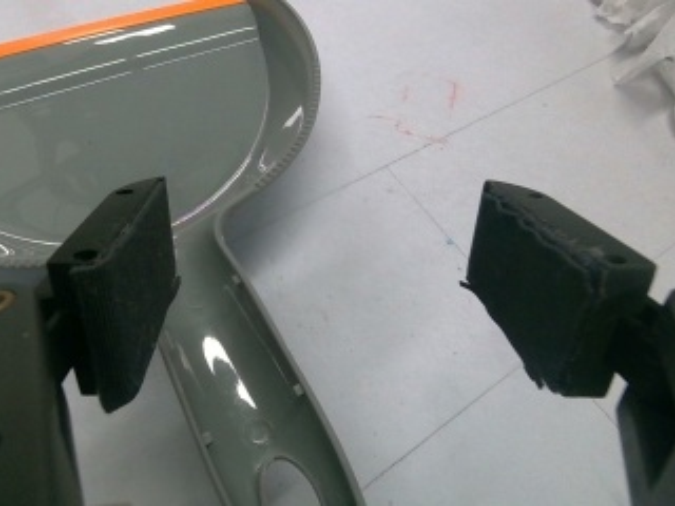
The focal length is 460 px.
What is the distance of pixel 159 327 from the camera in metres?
0.094

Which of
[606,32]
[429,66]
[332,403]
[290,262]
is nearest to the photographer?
[332,403]

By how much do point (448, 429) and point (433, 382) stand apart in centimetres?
1.5

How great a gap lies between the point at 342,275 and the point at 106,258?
10.3cm

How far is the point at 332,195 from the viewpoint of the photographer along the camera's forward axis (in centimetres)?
18.5

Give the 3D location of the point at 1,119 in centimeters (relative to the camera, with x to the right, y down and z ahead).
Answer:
(-13.8, -5.5, 17.4)

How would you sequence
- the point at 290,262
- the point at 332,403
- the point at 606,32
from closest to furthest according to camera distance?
the point at 332,403
the point at 290,262
the point at 606,32

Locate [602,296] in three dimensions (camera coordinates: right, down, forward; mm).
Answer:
(42, 7, 77)

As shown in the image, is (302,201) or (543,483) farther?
(302,201)

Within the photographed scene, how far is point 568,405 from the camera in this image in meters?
0.158

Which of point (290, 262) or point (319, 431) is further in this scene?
point (290, 262)

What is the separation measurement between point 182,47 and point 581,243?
0.195 meters

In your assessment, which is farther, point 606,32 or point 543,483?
point 606,32

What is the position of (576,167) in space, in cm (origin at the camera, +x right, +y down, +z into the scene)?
(10.7, -3.8, 21.5)

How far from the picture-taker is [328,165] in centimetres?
19.2

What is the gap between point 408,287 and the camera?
169 millimetres

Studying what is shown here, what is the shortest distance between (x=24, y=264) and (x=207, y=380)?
0.060 m

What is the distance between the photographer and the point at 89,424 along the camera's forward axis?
0.418 ft

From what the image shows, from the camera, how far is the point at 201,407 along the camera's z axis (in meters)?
0.103

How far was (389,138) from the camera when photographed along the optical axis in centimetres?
20.6

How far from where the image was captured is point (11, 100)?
0.179 metres

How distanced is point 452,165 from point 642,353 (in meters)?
0.139

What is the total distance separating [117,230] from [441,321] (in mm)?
118
